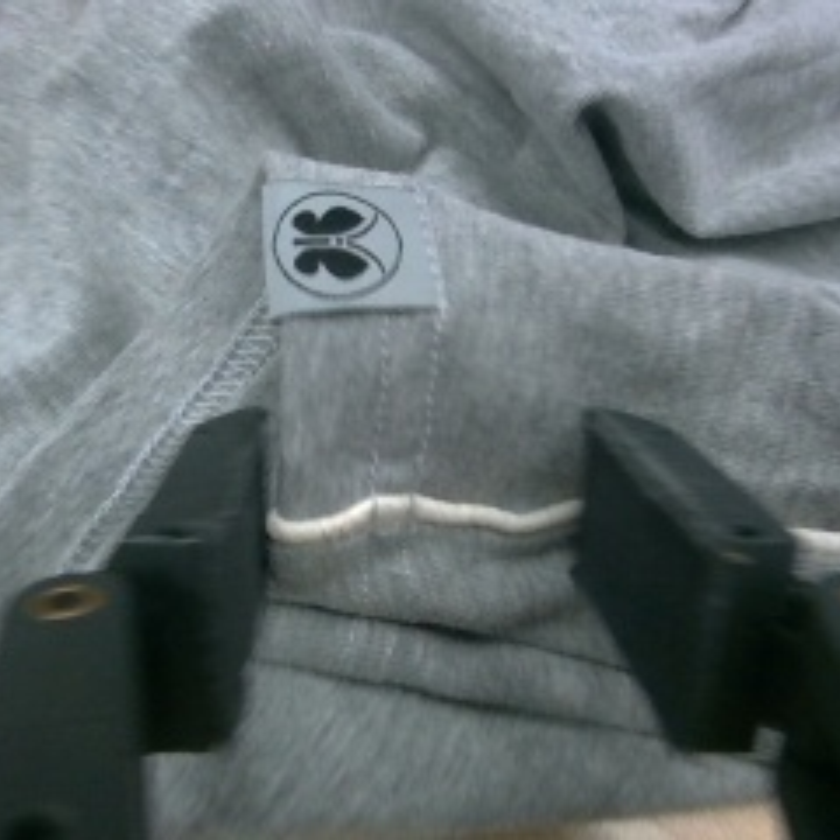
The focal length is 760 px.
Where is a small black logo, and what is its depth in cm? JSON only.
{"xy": [334, 239], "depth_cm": 9.7}
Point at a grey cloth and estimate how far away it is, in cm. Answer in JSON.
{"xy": [764, 197], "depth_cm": 14.3}
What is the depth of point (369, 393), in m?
0.09
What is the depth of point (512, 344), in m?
0.10
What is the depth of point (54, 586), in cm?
6.7
